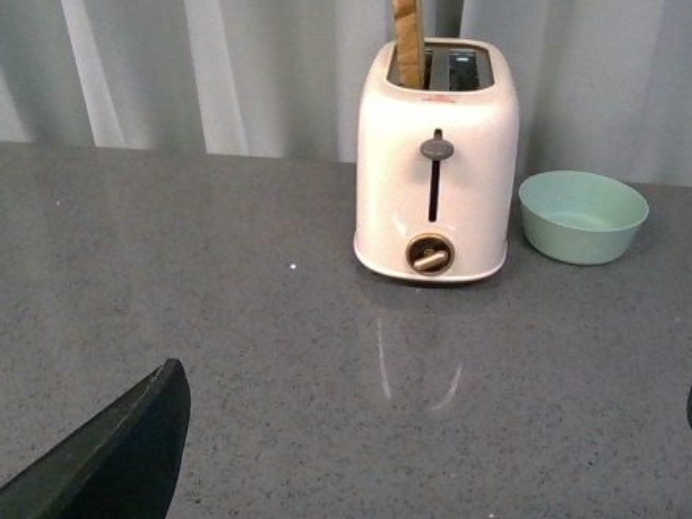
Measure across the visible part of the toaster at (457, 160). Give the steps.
Actual span: about 12.2 cm
Edge pixels: (359, 157), (514, 162)
Span in pixels = sqrt((514 - 359)^2 + (162 - 157)^2) = 155 px
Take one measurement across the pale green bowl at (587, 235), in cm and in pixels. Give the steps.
Actual span: about 11.4 cm
Edge pixels: (522, 217), (647, 217)
Span in pixels = 647 - 522 = 125 px
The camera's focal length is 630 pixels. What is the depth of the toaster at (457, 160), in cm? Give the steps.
Depth = focal length * actual span / span in pixels = 630 * 12.2 / 155 = 49.6 cm
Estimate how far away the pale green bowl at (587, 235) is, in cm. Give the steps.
Depth = focal length * actual span / span in pixels = 630 * 11.4 / 125 = 57.5 cm
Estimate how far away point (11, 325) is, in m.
0.501
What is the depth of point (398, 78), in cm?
53.5
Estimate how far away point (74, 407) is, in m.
0.425
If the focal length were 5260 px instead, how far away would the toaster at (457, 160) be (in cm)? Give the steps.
Depth = focal length * actual span / span in pixels = 5260 * 12.2 / 155 = 414.0 cm
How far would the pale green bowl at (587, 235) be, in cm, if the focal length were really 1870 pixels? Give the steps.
Depth = focal length * actual span / span in pixels = 1870 * 11.4 / 125 = 170.5 cm
